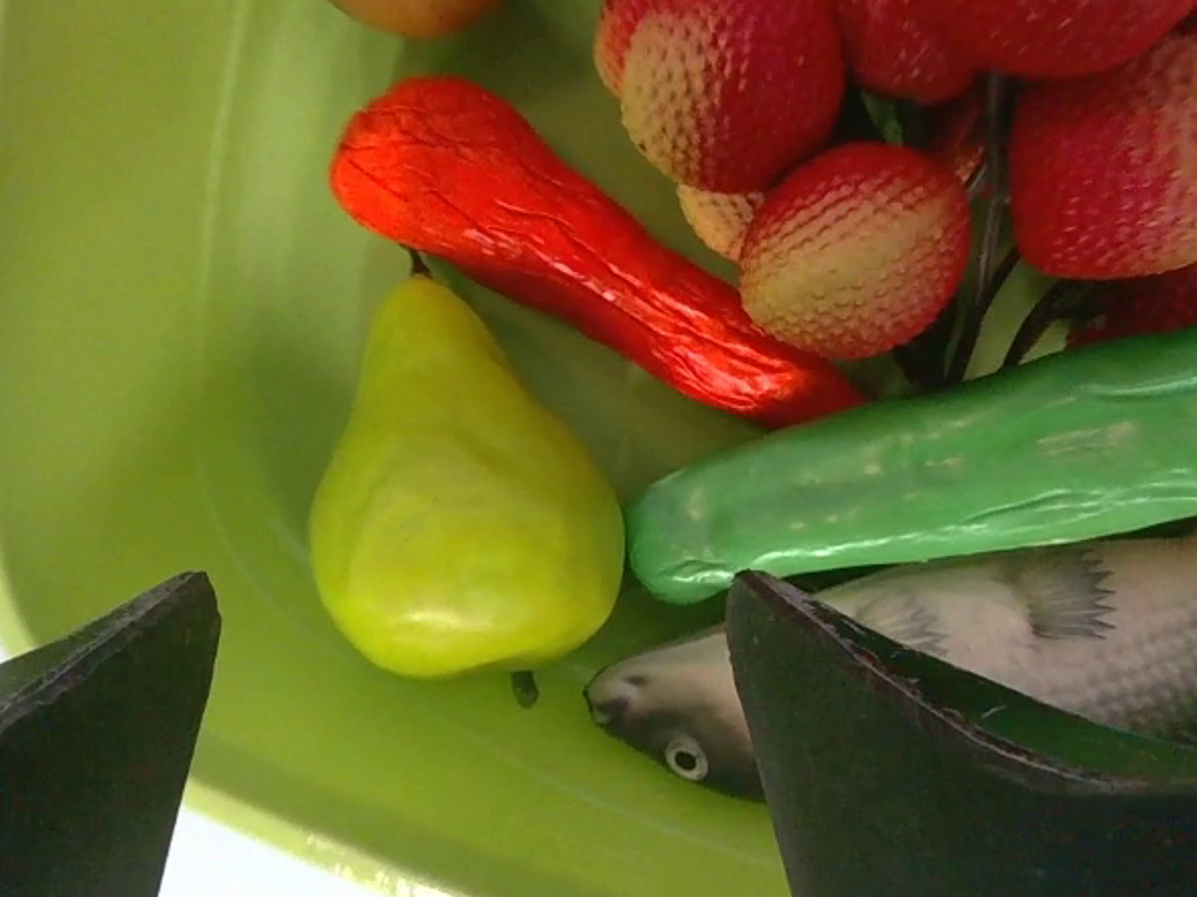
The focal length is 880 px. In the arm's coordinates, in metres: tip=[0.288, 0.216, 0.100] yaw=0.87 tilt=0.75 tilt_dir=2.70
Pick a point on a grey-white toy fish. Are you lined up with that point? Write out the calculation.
Grey-white toy fish: pixel (1145, 630)
Spot straight below the gripper: (499, 557)
Offset right in the image ≈ 0.128 m
Offset up in the image ≈ -0.015 m
Image right, in the arm's axes = (cos(yaw), sin(yaw)) = (cos(0.87), sin(0.87)) = (0.645, 0.764)
Image up, in the arm's axes = (-sin(yaw), cos(yaw)) = (-0.764, 0.645)
Move = offset right × image right + offset up × image up = 0.128 × (0.645, 0.764) + (-0.015) × (-0.764, 0.645) = (0.094, 0.088) m
New position = tip + move = (0.288, 0.216) + (0.094, 0.088) = (0.382, 0.304) m
Length of the move = √(0.094² + 0.088²) = 0.129 m
Lined up (within 0.02 m)? 0.129 ≥ 0.02, so no
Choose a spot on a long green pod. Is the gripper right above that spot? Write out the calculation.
Long green pod: pixel (1133, 435)
Spot straight below the gripper: (499, 557)
Offset right in the image ≈ 0.111 m
Offset up in the image ≈ 0.027 m
Image right, in the arm's axes = (cos(yaw), sin(yaw)) = (cos(0.87), sin(0.87)) = (0.645, 0.764)
Image up, in the arm's axes = (-sin(yaw), cos(yaw)) = (-0.764, 0.645)
Move = offset right × image right + offset up × image up = 0.111 × (0.645, 0.764) + 0.027 × (-0.764, 0.645) = (0.051, 0.102) m
New position = tip + move = (0.288, 0.216) + (0.051, 0.102) = (0.339, 0.318) m
Length of the move = √(0.051² + 0.102²) = 0.114 m
Lined up (within 0.02 m)? 0.114 ≥ 0.02, so no
